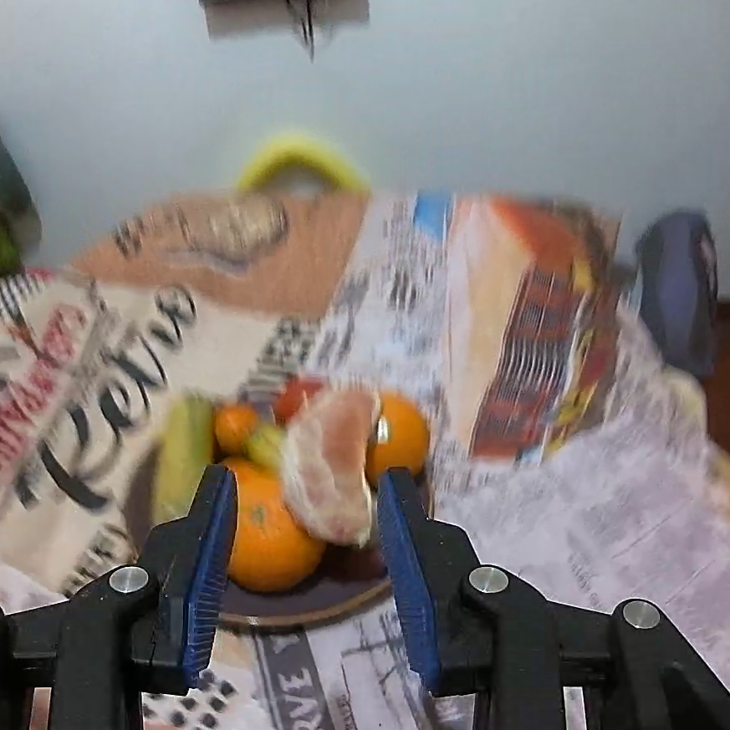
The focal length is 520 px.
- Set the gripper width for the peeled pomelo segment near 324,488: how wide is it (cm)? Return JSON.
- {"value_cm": 4.4}
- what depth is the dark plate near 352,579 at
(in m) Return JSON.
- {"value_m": 0.270}
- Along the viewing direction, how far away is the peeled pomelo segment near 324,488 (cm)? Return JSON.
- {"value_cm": 25.0}
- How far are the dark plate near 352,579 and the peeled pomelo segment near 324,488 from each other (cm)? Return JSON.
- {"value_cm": 6.5}
